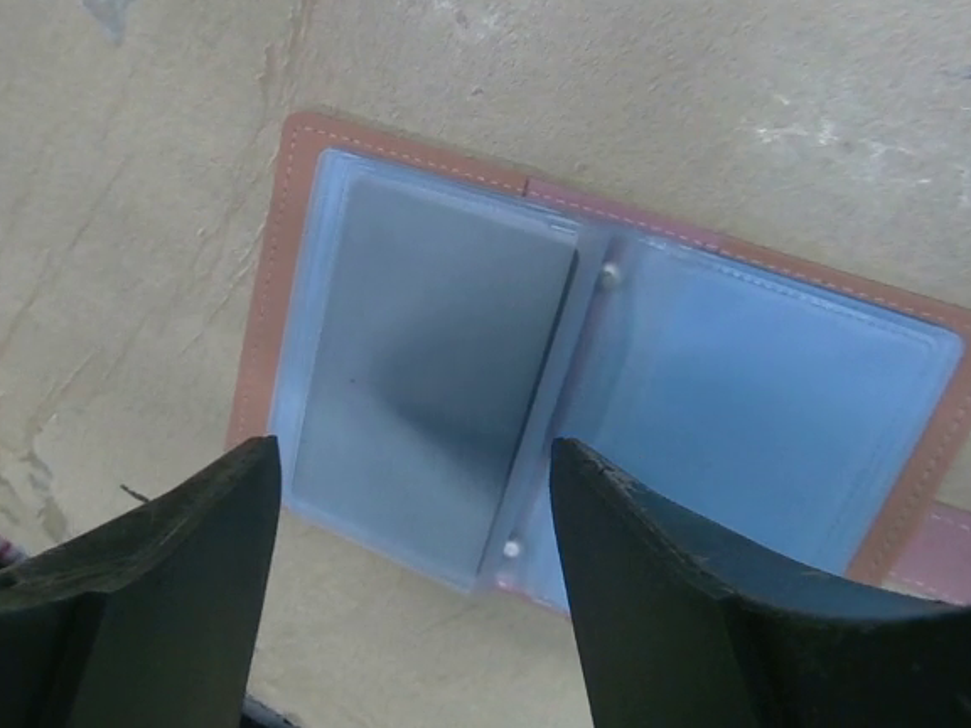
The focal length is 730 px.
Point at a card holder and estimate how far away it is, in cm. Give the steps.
Pixel: (491, 314)
Edge pixels: (251, 307), (922, 513)
Span in the image = √((922 - 251)² + (513 - 307)²) = 702 px
True span ≈ 16.4 cm
Distance from the camera = focal length · true span / span in the image = 730 · 16.4 / 702 = 17.1 cm
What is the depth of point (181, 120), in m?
0.183
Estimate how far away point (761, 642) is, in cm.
5.7
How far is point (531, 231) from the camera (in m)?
0.164
